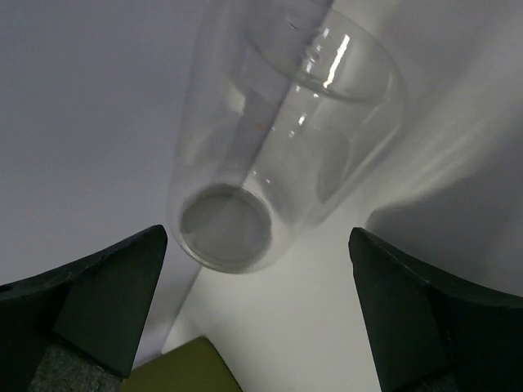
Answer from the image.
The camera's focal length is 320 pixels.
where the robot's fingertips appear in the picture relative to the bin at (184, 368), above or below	Above.
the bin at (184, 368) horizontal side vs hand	Left.
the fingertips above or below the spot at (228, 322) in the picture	Above.
